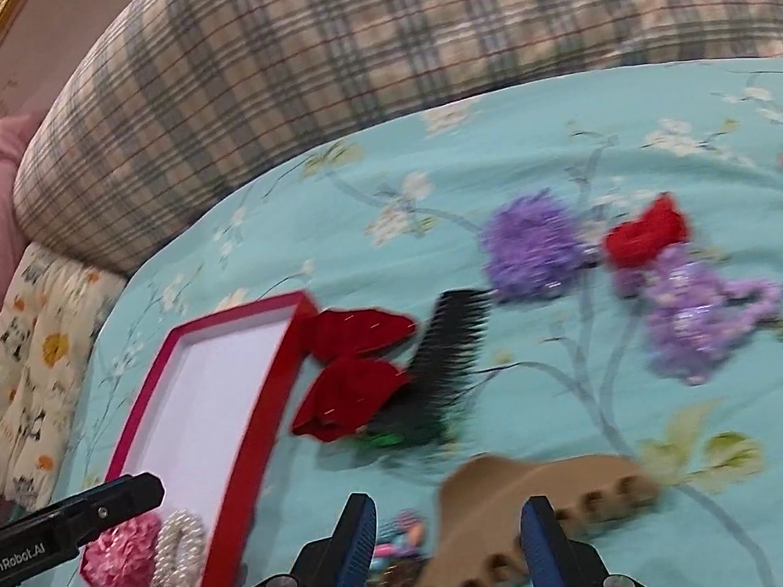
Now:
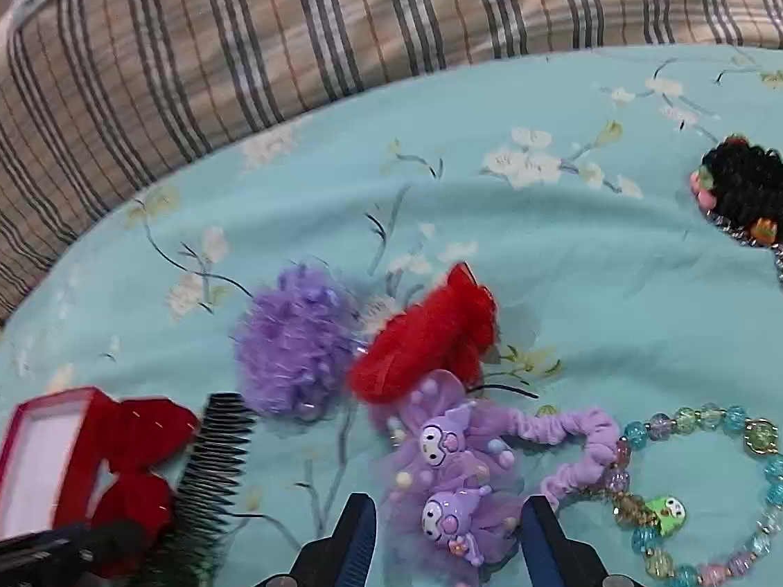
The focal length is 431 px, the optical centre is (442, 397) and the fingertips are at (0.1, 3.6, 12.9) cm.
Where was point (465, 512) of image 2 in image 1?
[703, 319]
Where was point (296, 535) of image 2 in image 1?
[562, 368]
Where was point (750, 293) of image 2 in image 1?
out of view
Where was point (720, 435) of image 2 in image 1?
out of view
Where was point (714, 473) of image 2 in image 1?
out of view
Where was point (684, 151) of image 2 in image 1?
[777, 140]
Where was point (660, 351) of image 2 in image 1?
out of view
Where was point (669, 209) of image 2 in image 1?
[771, 176]
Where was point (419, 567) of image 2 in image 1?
[668, 364]
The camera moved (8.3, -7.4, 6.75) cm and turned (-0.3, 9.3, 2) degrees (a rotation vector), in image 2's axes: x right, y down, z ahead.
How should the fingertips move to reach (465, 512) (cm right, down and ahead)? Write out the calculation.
Match in image 1: (703, 319)
Lens distortion: too large to triangulate
Estimated depth: about 11.9 cm
Right of the camera = (x - centre x) * depth / focal length = (465 - 442) * 11.9 / 431 = 0.6 cm
Down from the camera = (y - centre y) * depth / focal length = (512 - 397) * 11.9 / 431 = 3.2 cm
Offset = (right, down, depth) - fingertips = (0.6, 3.2, 11.9) - (0.1, 3.6, 12.9) = (0.5, -0.4, -1.0) cm
If I closed now, would that point be between the fingertips? yes
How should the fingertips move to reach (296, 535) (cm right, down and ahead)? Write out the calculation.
Match in image 1: (562, 368)
Lens distortion: too large to triangulate
Estimated depth: about 16.3 cm
Right of the camera: about -5.9 cm
Down from the camera: about 5.6 cm
Offset = (right, down, depth) - fingertips = (-5.9, 5.6, 16.3) - (0.1, 3.6, 12.9) = (-6.0, 2.0, 3.4) cm
If I closed now, would that point be between the fingertips? no
